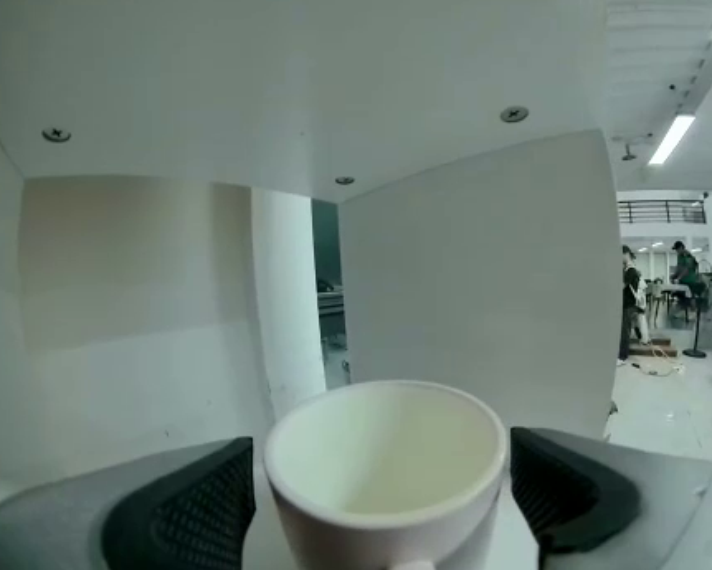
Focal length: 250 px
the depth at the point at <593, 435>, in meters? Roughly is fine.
Approx. 0.10 m
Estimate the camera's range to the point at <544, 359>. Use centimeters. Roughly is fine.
Approx. 13 cm
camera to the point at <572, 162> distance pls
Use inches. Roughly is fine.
Approx. 4 in
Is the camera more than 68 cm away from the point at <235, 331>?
No
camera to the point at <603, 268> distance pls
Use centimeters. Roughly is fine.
Approx. 10 cm
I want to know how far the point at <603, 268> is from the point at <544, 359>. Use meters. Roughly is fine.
Approx. 0.07 m
